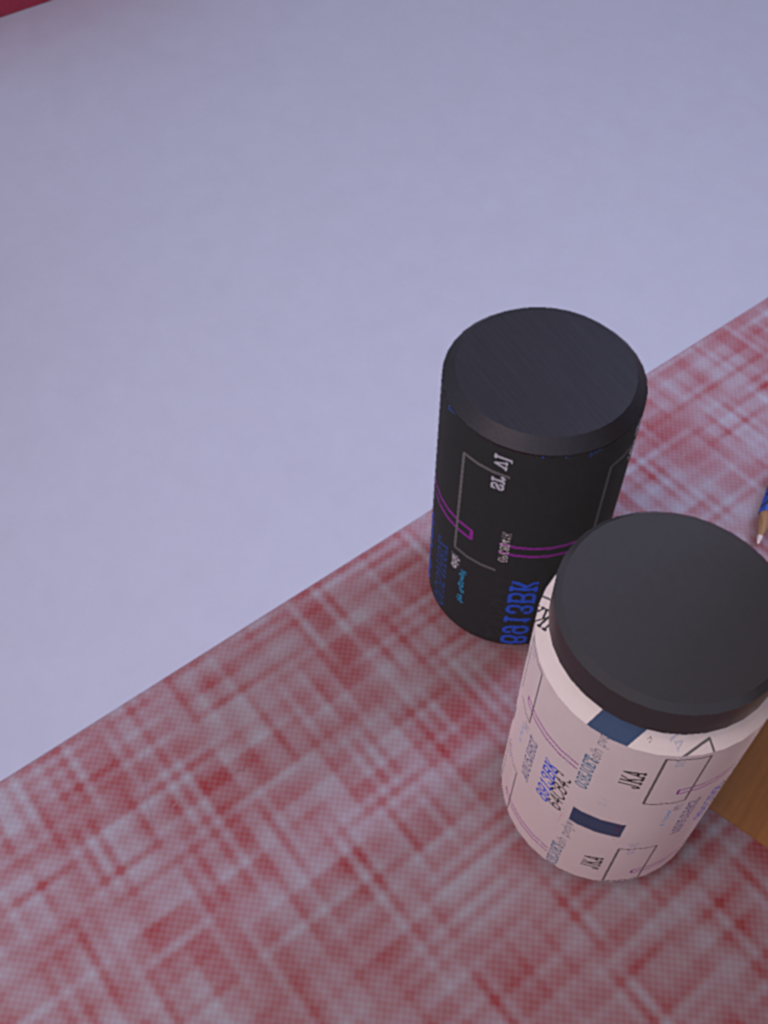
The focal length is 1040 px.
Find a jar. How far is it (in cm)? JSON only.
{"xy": [637, 692], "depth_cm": 25.6}
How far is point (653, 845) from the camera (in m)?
0.323
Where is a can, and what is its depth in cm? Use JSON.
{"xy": [526, 459], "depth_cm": 31.7}
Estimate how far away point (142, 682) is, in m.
1.452
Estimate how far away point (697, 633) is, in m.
0.266
